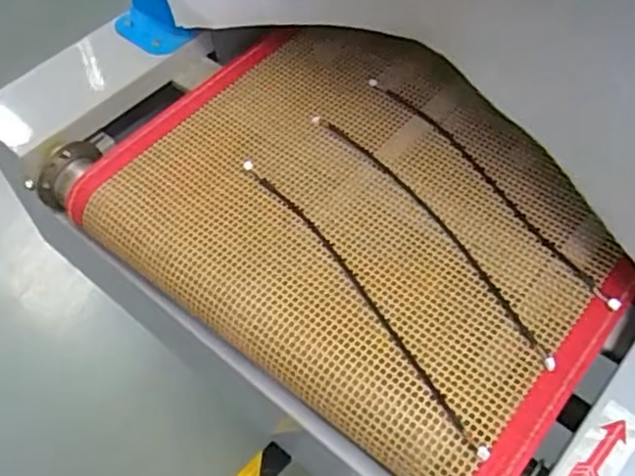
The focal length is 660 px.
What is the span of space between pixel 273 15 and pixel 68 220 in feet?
0.833

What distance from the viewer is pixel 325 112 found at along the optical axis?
56.6 centimetres

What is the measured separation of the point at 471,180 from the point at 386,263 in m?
0.109

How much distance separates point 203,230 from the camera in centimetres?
50.7

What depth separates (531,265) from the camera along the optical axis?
1.557 ft

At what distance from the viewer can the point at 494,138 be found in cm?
54.9

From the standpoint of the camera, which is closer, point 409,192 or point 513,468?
point 513,468

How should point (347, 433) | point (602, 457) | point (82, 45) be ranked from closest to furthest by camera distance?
point (602, 457)
point (347, 433)
point (82, 45)

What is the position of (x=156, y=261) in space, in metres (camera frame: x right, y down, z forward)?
(-0.123, 0.018, 0.501)

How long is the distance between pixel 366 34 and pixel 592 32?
0.707 feet

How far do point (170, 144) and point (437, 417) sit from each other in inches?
12.02

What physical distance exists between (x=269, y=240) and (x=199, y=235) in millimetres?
57

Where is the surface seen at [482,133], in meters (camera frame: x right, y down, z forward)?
(0.140, -0.088, 0.556)

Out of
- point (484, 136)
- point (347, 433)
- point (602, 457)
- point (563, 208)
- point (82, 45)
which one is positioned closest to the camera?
point (602, 457)

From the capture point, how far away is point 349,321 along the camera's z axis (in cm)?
44.8

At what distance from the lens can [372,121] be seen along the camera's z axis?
0.561m

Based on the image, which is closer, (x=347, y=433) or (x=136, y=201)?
(x=347, y=433)

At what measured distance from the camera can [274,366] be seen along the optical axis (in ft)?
1.486

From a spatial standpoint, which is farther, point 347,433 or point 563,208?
point 563,208

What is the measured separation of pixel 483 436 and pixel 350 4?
350 millimetres

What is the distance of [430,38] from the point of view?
0.535 metres

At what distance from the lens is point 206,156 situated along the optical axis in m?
0.535

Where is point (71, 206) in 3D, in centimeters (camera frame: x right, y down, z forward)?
(-20.1, -2.6, 53.5)
